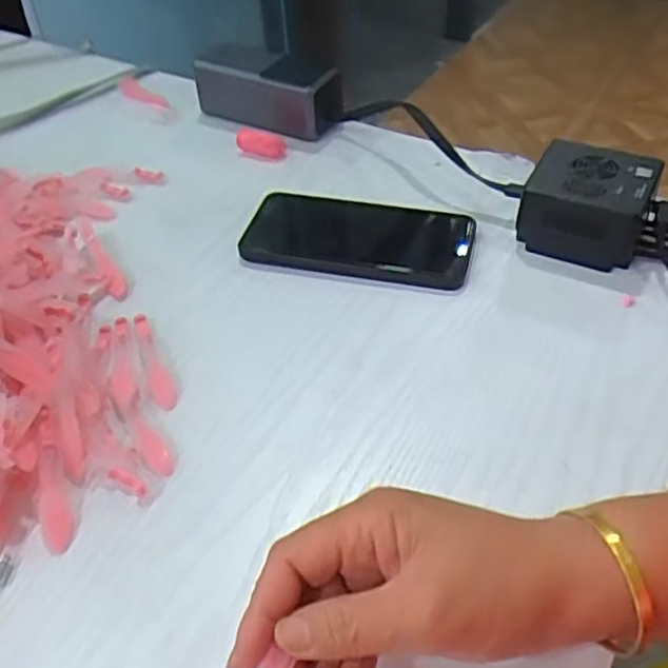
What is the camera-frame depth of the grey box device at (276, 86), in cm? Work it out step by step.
Edges: (193, 70), (343, 109)
True size across the line of sight ≈ 14.3 cm
Apparent size = √((343 - 193)² + (109 - 70)²) = 155 px
Focal length ≈ 700 px
Distance = focal length · true size / apparent size = 700 · 14.3 / 155 = 64.6 cm
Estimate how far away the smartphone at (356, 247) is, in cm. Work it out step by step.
Edges: (246, 226), (472, 255)
True size across the line of sight ≈ 16.6 cm
Apparent size = √((472 - 246)² + (255 - 226)²) = 228 px
Distance = focal length · true size / apparent size = 700 · 16.6 / 228 = 51.0 cm
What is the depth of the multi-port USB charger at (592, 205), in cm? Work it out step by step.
Edges: (518, 206), (667, 206)
True size across the line of sight ≈ 10.4 cm
Apparent size = 667 - 518 = 149 px
Distance = focal length · true size / apparent size = 700 · 10.4 / 149 = 48.9 cm
